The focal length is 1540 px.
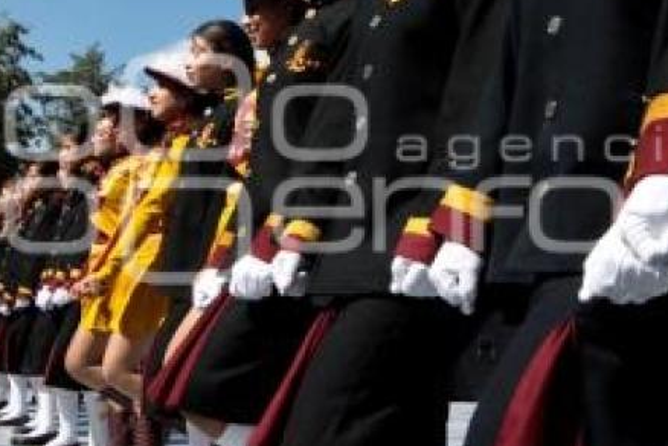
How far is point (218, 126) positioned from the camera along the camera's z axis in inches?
237

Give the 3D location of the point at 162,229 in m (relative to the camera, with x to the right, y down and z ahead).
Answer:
(-0.71, 0.03, 6.48)

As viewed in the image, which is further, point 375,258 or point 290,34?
point 290,34

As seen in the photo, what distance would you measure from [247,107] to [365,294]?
2053mm

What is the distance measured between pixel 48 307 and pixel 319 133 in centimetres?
582

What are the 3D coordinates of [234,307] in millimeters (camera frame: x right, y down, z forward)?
(-261, 222, 4091)

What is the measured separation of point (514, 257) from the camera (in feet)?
8.38

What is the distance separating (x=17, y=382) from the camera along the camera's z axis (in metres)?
11.9

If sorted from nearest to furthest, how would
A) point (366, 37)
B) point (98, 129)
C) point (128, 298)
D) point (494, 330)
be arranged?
1. point (494, 330)
2. point (366, 37)
3. point (128, 298)
4. point (98, 129)

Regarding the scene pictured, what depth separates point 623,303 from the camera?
2.13m

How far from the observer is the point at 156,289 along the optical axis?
640 centimetres

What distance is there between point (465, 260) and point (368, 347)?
0.48 meters

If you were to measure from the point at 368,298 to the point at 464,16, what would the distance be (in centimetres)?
67

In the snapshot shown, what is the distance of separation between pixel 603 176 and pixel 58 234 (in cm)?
784

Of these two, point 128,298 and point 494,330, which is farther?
point 128,298

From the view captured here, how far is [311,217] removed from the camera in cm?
363

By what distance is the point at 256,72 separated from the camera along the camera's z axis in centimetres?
567

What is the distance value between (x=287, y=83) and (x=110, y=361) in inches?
101

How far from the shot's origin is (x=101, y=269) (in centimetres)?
681

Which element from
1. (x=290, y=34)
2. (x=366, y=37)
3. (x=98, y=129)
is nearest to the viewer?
(x=366, y=37)

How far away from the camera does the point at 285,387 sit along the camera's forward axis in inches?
134

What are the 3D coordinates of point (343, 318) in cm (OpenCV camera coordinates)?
(2, 20, 329)

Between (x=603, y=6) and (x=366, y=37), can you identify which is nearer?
(x=603, y=6)
